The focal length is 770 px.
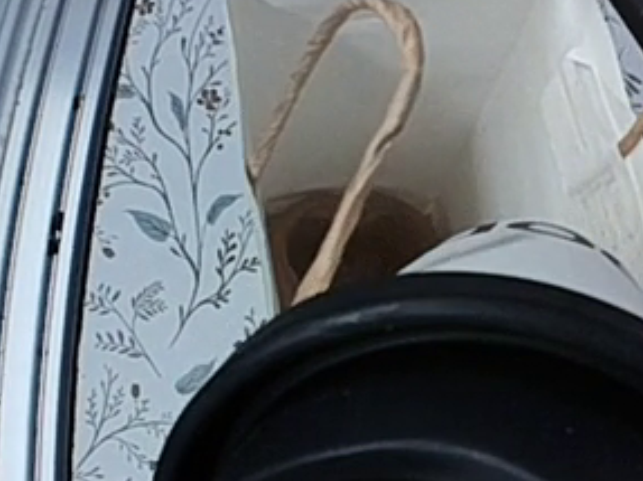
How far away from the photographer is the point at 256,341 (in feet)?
0.286

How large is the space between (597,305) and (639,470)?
0.060 ft

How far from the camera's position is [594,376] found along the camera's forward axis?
76 millimetres

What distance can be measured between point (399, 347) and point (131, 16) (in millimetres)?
501

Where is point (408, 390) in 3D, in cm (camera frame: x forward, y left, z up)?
(7.6, -0.9, -1.5)

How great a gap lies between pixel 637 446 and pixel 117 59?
502 millimetres

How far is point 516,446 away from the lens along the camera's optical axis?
0.222 feet

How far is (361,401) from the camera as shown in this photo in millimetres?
77

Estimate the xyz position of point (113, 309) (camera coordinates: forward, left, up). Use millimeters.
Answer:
(460, 129, -42)

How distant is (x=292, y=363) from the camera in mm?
86

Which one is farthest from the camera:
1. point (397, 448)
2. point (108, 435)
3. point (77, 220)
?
point (77, 220)

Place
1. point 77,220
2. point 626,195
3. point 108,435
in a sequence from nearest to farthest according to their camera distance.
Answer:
point 626,195
point 108,435
point 77,220

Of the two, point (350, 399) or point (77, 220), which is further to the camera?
point (77, 220)

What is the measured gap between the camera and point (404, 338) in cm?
8.1

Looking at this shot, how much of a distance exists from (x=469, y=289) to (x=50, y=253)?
0.434m

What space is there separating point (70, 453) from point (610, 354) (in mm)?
422

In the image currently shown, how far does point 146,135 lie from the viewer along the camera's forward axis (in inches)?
19.49

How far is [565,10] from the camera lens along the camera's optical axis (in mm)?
237

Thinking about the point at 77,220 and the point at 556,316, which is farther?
the point at 77,220

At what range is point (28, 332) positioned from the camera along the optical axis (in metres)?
0.454

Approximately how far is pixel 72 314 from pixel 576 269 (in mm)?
387

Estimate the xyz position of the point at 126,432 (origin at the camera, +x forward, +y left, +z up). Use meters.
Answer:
(0.438, 0.119, -0.112)

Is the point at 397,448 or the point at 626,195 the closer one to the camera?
the point at 397,448
